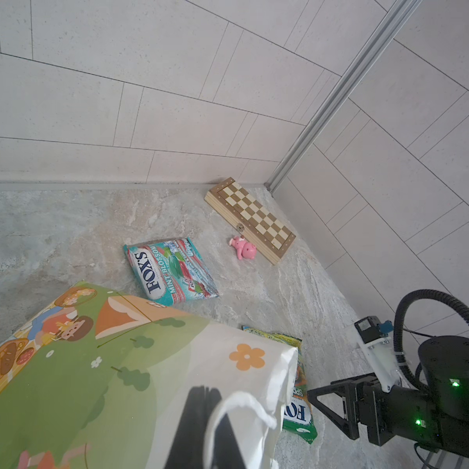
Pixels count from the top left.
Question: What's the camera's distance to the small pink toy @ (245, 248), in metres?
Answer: 0.619 metres

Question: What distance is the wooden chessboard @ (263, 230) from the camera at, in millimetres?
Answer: 672 millimetres

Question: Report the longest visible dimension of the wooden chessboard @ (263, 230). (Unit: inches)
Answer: 9.5 inches

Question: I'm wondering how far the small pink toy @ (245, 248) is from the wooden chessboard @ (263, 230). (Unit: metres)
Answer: 0.088 metres

